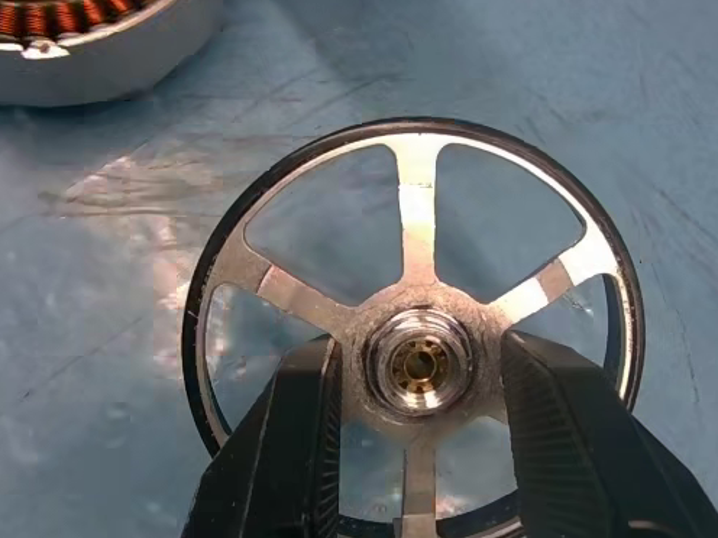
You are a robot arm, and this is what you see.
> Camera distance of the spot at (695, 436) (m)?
I'd estimate 0.166 m.
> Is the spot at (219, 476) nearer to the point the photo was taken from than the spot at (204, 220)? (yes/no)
Yes
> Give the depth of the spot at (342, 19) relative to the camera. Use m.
Around 0.172 m.
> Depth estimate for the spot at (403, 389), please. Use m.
0.097 m or so.
